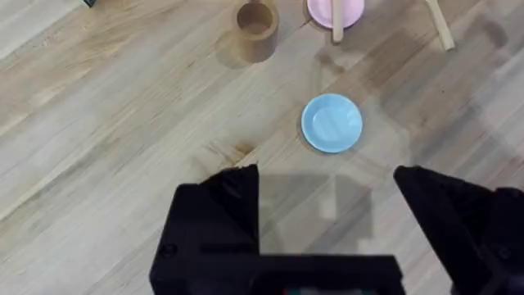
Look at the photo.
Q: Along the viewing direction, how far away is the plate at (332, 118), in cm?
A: 39.6 cm
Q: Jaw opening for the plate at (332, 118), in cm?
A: 7.9 cm
